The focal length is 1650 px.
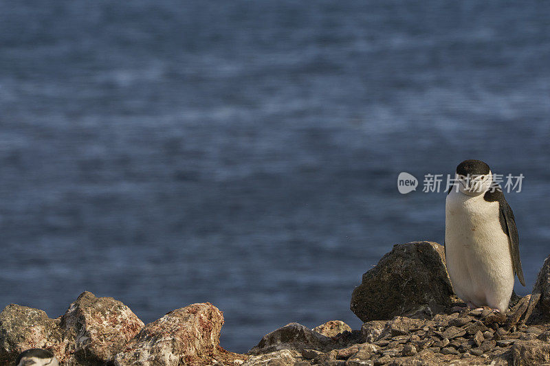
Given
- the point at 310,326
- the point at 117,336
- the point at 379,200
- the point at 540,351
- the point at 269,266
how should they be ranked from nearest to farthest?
1. the point at 540,351
2. the point at 117,336
3. the point at 310,326
4. the point at 269,266
5. the point at 379,200

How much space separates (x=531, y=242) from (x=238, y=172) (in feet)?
61.9

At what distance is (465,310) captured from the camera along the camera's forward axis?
44.2 feet

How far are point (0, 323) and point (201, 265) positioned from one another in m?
46.9

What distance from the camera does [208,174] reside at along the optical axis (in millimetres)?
71562

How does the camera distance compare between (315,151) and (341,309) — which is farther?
(315,151)

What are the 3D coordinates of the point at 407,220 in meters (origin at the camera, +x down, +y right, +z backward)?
(1.41, 5.02, -62.72)

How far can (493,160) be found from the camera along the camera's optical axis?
216 feet

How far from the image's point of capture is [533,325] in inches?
510

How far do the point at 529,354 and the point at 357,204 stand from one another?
58435 millimetres

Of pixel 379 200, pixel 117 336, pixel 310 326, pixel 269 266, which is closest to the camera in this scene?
pixel 117 336

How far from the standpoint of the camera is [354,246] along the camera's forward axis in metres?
62.8

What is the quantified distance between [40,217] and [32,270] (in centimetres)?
903

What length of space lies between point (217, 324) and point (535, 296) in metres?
2.50

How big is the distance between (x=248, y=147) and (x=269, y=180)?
245 inches

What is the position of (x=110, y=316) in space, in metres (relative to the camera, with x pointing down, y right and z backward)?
(1.07, -1.33, -13.30)

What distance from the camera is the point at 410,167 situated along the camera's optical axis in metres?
66.9

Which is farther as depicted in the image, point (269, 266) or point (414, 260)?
point (269, 266)

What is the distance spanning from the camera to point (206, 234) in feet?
209

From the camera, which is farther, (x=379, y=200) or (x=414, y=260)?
(x=379, y=200)

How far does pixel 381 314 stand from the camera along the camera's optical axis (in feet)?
48.0

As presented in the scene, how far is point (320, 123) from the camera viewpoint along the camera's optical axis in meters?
78.7

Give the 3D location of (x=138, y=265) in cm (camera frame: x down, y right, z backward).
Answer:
(299, -495, -5994)
